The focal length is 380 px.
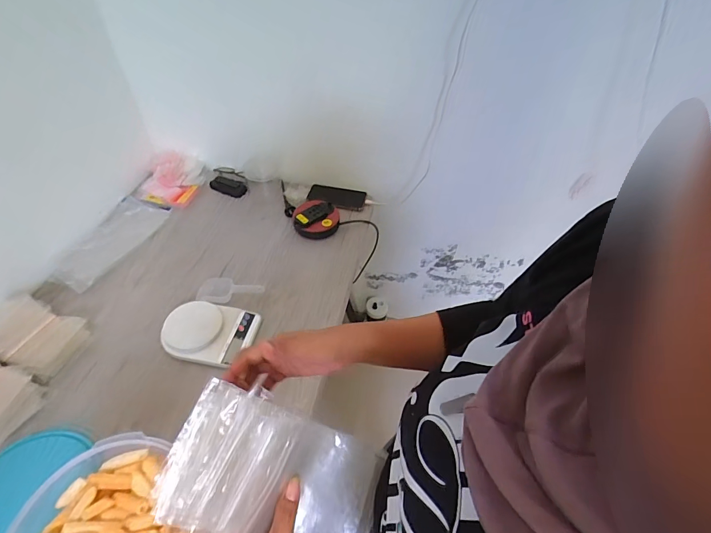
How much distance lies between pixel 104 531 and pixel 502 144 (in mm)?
1022

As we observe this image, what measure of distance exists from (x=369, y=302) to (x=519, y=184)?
2.280 feet

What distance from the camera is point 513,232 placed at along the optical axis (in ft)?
3.843

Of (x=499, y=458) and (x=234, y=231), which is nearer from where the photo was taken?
(x=499, y=458)

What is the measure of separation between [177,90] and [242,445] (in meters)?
0.807

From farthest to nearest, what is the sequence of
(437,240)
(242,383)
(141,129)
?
(437,240), (141,129), (242,383)

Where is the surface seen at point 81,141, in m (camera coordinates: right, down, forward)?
(-0.716, -0.327, 0.998)

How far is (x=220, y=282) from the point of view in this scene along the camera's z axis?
0.863 metres

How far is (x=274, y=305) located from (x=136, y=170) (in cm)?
64.9

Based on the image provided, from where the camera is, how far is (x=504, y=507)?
0.213 m

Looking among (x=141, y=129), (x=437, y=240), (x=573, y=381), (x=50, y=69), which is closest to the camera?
(x=573, y=381)

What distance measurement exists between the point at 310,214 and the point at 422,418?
742 mm

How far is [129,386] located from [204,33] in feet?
2.153

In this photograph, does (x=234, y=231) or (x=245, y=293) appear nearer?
(x=245, y=293)

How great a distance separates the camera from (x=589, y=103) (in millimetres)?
853

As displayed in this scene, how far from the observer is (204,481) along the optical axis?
1.078ft

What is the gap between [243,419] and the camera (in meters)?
0.343

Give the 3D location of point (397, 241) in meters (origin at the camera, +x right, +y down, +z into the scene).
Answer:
(0.139, -0.085, 1.271)

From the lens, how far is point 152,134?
1.019m

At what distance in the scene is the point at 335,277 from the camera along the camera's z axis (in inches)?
35.91

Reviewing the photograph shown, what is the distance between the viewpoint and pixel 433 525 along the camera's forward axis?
26.0 centimetres

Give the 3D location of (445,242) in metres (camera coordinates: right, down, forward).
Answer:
(0.295, -0.078, 1.244)

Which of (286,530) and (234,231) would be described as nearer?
(286,530)
